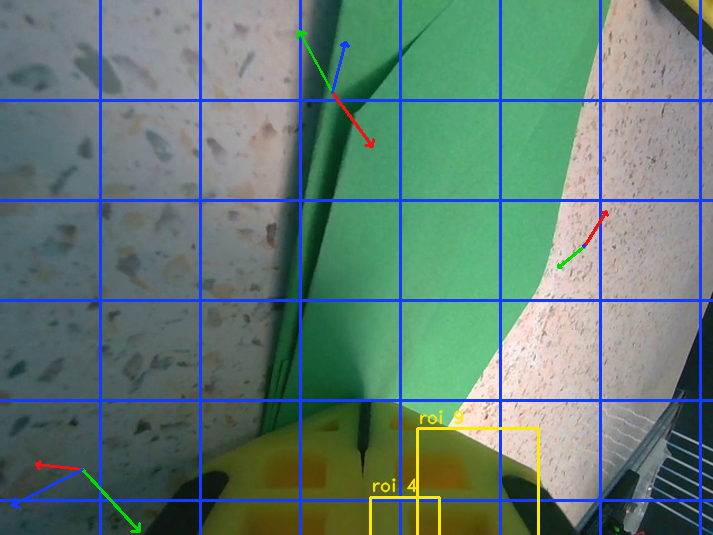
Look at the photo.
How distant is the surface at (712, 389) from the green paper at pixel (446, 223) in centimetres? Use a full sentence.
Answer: Measured point to point, the green paper at pixel (446, 223) and the surface at (712, 389) are 65.5 cm apart.
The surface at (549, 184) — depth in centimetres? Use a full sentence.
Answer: The distance between the camera and the surface at (549, 184) comes out to 12.2 cm.
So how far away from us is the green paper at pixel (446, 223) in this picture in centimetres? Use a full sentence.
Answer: In this image, the depth of the green paper at pixel (446, 223) is roughly 8.9 cm.
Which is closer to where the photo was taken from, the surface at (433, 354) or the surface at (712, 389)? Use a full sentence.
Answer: In this photo, of the surface at (433, 354) and the surface at (712, 389), the one closer to the camera is the surface at (433, 354).
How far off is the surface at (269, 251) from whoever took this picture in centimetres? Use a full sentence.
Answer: The surface at (269, 251) lies at roughly 6.6 cm from the camera.
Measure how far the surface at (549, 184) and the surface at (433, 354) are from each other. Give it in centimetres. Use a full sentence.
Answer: The Euclidean distance from the surface at (549, 184) to the surface at (433, 354) measures 5.9 cm.
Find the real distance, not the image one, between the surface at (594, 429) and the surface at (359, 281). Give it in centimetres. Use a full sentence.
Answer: The estimated distance from the surface at (359, 281) to the surface at (594, 429) is 25.4 cm.
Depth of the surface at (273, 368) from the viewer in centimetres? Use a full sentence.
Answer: The depth at the surface at (273, 368) is 7.3 cm.
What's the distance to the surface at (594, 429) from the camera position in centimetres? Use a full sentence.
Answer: The depth at the surface at (594, 429) is 26.2 cm.
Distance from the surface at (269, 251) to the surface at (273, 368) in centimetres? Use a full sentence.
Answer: The Euclidean distance from the surface at (273, 368) to the surface at (269, 251) measures 2.1 cm.
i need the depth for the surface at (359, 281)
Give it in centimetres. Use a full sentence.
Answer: From the lens, the surface at (359, 281) is about 7.7 cm away.
